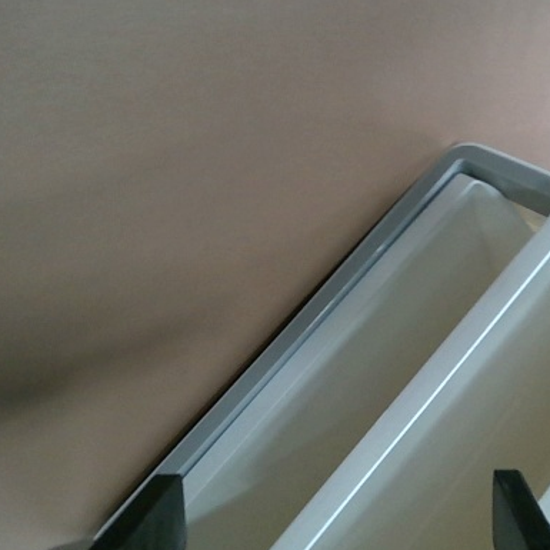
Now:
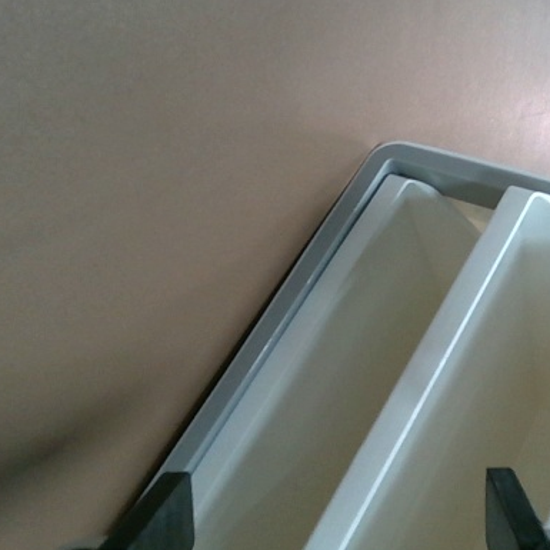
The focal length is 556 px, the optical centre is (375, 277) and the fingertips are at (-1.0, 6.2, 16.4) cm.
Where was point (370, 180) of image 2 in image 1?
[439, 176]
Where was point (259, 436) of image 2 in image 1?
[299, 394]
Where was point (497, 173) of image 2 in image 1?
out of view
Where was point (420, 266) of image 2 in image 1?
[479, 261]
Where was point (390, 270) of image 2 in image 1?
[447, 261]
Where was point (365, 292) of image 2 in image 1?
[420, 277]
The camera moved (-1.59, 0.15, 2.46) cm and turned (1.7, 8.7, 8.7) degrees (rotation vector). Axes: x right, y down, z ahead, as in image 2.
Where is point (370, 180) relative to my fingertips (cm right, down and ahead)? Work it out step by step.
In image 1: (439, 176)
Lens distortion: small
With the camera's turn undone = (439, 176) rotated by (-1.7, -8.7, -8.7) degrees = (340, 191)
Shift in x = 340 − 370 = -30 px
Pixels from centre = 340 − 375 = -35 px
Depth = (focal length × move right − pixels from centre × move ahead) ÷ shift = (556 × (-1.59) − (-35) × 2.46) ÷ (-30) = (-884.04 − (-86.1)) ÷ (-30) = -797.94 ÷ (-30) = 26.6 cm
Right of the camera = (x − centre x) × depth ÷ focal length = (370 − 375) × 26.6 ÷ 556 = -0.2 cm
Down from the camera = (y − centre y) × depth ÷ focal length = (180 − 277) × 26.6 ÷ 556 = -4.6 cm
Offset = (right, down, depth) − fingertips = (-0.2, -4.6, 26.6) − (-1.0, 6.2, 16.4) = (0.8, -10.8, 10.2) cm
Between the fingers? no
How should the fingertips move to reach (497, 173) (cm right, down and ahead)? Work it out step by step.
In image 1: out of view, so can't triangulate
Depth by eye ≈ 25.6 cm
Right of the camera = (x − centre x) × depth ÷ focal length = (497 − 375) × 25.6 ÷ 556 = 5.6 cm
Down from the camera = (y − centre y) × depth ÷ focal length = (173 − 277) × 25.6 ÷ 556 = -4.8 cm
Offset = (right, down, depth) − fingertips = (5.6, -4.8, 25.6) − (-1.0, 6.2, 16.4) = (6.6, -11.0, 9.2) cm
Between the fingers? no
